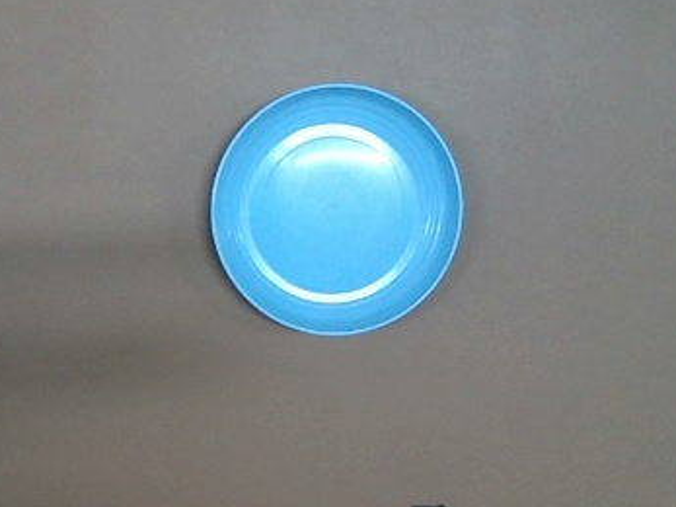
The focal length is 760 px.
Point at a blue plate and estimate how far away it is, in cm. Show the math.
Position in the image: (338, 203)
Edges: (211, 209), (462, 209)
Apparent size = 462 - 211 = 251 px
True size ≈ 19.7 cm
Distance = focal length × true size / apparent size = 760 × 19.7 / 251 = 59.6 cm
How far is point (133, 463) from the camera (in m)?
0.638
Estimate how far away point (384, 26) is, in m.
0.595
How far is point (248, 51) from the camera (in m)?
0.596
